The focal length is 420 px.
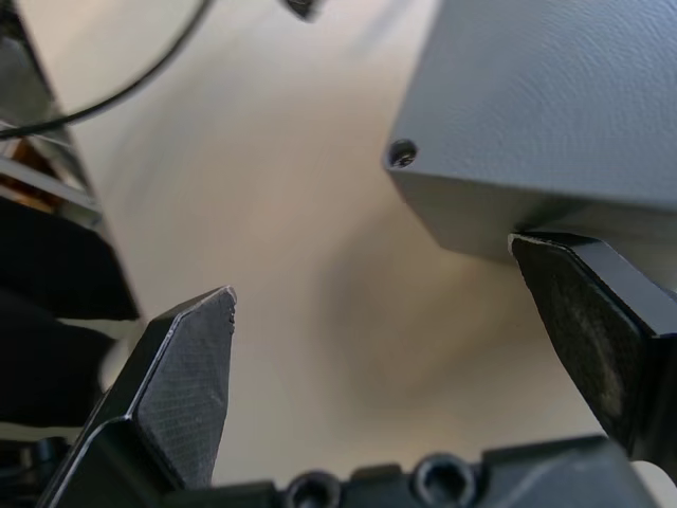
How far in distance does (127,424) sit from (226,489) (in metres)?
0.019

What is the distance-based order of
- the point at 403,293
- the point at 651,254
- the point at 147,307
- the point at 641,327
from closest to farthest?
the point at 641,327, the point at 651,254, the point at 403,293, the point at 147,307

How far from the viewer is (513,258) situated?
112 millimetres

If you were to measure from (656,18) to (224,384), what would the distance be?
12.0 centimetres

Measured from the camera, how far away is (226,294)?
0.102 metres

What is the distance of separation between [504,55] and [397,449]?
0.356 feet

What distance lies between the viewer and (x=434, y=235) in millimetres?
127

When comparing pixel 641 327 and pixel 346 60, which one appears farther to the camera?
pixel 346 60

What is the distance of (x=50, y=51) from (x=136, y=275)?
0.706ft

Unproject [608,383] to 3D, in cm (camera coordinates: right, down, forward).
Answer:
(4.6, 2.3, 7.0)

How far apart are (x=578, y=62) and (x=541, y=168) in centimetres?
2.7

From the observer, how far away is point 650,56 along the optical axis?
0.083 m

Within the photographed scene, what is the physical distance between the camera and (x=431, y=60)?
4.07 inches

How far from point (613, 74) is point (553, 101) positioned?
0.040 ft

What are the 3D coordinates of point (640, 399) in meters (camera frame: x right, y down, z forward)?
(0.047, 0.023, 0.063)

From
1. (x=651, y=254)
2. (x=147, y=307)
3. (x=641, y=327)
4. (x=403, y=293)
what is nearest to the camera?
(x=641, y=327)

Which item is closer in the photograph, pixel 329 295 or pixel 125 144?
pixel 329 295

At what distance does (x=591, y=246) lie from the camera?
0.078 metres

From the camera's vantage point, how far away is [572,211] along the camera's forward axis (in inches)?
3.33

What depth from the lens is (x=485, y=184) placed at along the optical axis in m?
0.087

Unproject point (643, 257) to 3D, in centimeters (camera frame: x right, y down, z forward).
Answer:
(6.5, 0.1, 8.7)

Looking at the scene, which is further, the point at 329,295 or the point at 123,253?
the point at 123,253

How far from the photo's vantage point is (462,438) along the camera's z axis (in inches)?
4.31
